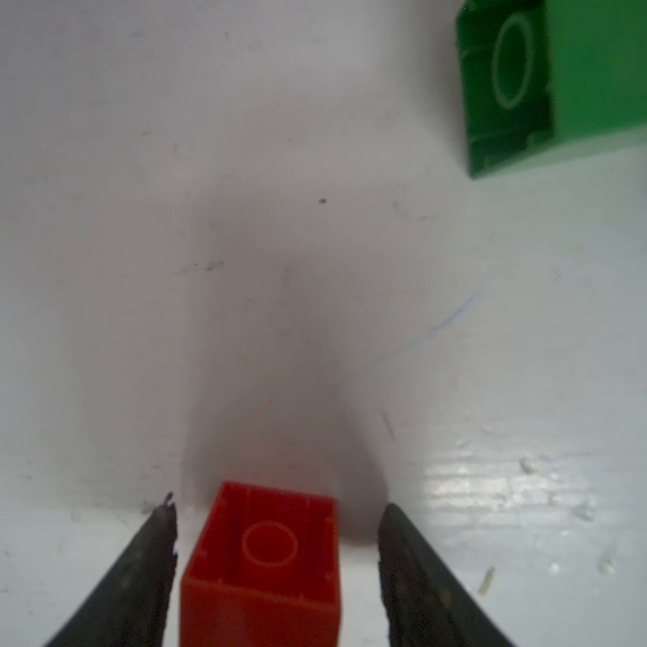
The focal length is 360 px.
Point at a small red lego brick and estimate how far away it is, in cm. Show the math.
Position in the image: (260, 587)
Opposite edges: (188, 564), (338, 564)
Apparent span = 338 − 188 = 150 px
True span ≈ 3.1 cm
Distance = focal length × true span ÷ apparent span = 360 × 3.1 ÷ 150 = 7.4 cm
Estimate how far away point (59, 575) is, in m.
0.115
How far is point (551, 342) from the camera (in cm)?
8.2
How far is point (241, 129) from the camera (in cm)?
8.4
